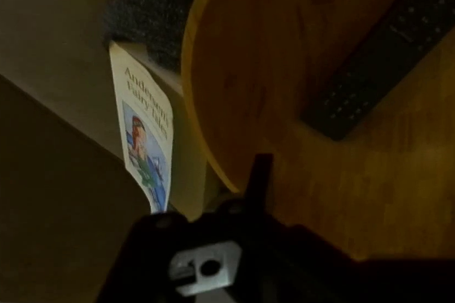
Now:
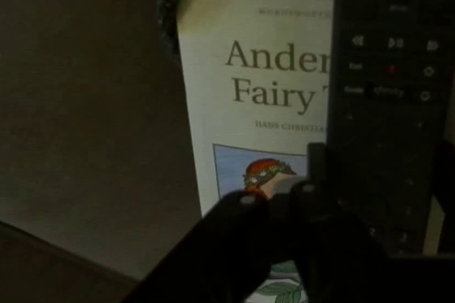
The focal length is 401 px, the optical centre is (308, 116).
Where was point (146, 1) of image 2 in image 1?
[101, 19]
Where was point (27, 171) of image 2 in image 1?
[40, 78]
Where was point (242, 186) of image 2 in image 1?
[132, 123]
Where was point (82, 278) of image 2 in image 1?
[66, 135]
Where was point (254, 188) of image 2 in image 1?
[135, 127]
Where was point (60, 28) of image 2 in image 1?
[59, 19]
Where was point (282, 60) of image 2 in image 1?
[144, 78]
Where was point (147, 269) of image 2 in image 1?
[99, 140]
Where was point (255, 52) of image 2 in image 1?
[134, 71]
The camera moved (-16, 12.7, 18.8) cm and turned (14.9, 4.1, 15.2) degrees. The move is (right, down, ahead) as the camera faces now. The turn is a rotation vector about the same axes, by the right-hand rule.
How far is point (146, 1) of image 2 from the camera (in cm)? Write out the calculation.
Same point in image 1: (101, 19)
Lens distortion: small
With the camera's turn undone = (101, 19) rotated by (-14.9, -4.1, -15.2) degrees = (61, 185)
Parallax in y = 185 - 1 = 184 px
Pixels from centre = 185 - 116 = 69 px
Depth = (focal length * move down - pixels from centre * move ahead) / parallax = (401 * 12.7 - 69 * 18.8) / 184 = (5092.7 - 1297.2) / 184 = 3795.5 / 184 = 20.6 cm
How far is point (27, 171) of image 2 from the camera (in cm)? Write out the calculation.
Same point in image 1: (40, 78)
Lens distortion: small
With the camera's turn undone = (40, 78) rotated by (-14.9, -4.1, -15.2) degrees = (0, 265)
Parallax in y = 265 - 171 = 94 px
Pixels from centre = 265 - 116 = 149 px
Depth = (focal length * move down - pixels from centre * move ahead) / parallax = (401 * 12.7 - 149 * 18.8) / 94 = (5092.7 - 2801.2) / 94 = 2291.5 / 94 = 24.4 cm
